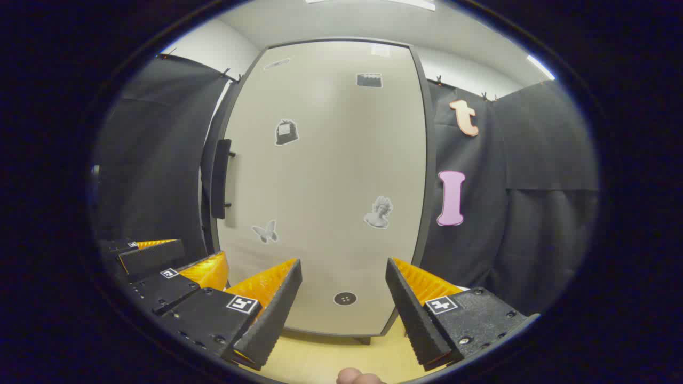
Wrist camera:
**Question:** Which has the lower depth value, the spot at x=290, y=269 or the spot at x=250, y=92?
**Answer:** The spot at x=290, y=269

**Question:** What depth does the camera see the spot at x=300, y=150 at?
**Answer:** 0.264 m

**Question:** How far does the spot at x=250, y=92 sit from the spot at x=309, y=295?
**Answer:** 0.496 m

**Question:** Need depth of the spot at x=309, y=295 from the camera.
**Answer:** 0.290 m

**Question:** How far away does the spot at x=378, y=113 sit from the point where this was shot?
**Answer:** 0.252 m

